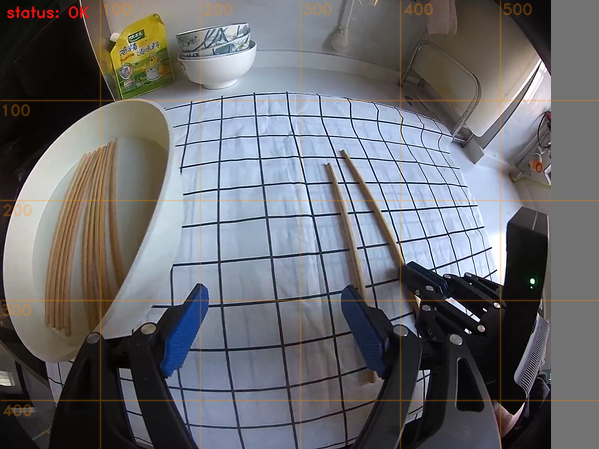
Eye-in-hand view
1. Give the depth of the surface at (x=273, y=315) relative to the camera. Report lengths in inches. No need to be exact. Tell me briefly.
About 7 inches from the camera.
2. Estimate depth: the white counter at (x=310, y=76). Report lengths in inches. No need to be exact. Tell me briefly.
13 inches, roughly.
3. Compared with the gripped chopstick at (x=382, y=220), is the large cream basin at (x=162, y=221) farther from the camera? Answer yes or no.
No.
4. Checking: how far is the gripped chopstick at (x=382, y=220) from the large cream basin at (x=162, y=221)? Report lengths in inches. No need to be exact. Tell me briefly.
Looks like 8 inches.
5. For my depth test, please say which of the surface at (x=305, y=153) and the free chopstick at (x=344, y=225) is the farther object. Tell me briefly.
The surface at (x=305, y=153).
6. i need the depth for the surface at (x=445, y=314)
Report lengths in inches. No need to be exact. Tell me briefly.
Looks like 4 inches.
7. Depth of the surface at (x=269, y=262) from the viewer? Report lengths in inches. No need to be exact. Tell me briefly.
Around 7 inches.
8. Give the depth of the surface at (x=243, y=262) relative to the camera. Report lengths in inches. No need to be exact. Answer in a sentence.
I'd say 7 inches.
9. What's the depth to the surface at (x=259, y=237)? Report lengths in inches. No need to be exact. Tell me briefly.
Close to 8 inches.
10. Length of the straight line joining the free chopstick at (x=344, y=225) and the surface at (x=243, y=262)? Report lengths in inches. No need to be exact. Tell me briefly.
Straight line: 4 inches.
